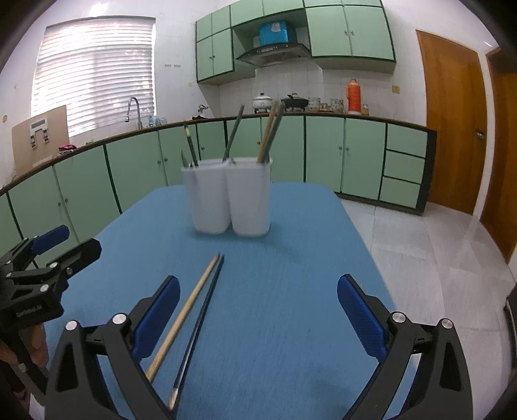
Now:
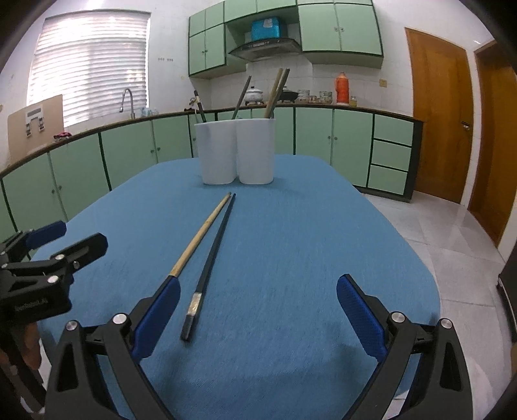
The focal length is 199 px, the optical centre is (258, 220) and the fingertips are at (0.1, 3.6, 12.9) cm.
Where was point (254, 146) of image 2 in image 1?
[247, 196]
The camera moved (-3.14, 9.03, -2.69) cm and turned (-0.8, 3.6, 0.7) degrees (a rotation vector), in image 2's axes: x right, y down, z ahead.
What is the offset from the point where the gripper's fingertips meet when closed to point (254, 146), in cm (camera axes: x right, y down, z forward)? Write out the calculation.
In image 1: (247, 196)
Lens distortion: too large to triangulate
Estimated depth ≈ 33.8 cm
Right of the camera ≈ -0.6 cm
Down from the camera ≈ -13.2 cm
Offset = (right, down, depth) - fingertips = (-0.6, -13.2, 33.8) - (0.1, 3.6, 12.9) = (-0.7, -16.8, 20.9) cm
Between the fingers? no
